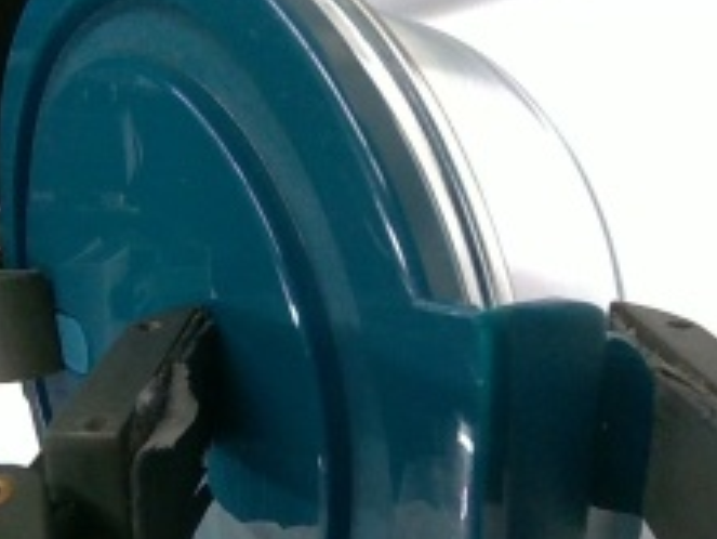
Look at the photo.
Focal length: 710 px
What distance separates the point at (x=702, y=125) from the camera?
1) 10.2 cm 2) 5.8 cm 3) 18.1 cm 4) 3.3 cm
3)

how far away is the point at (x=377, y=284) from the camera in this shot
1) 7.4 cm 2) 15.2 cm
1)

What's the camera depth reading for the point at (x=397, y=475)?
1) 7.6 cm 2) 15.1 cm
1)

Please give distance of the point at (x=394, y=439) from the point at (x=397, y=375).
0.8 cm

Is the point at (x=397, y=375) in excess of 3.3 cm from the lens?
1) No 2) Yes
2)

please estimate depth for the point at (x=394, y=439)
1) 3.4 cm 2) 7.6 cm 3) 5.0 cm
2)

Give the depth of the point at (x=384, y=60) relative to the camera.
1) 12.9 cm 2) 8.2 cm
2)

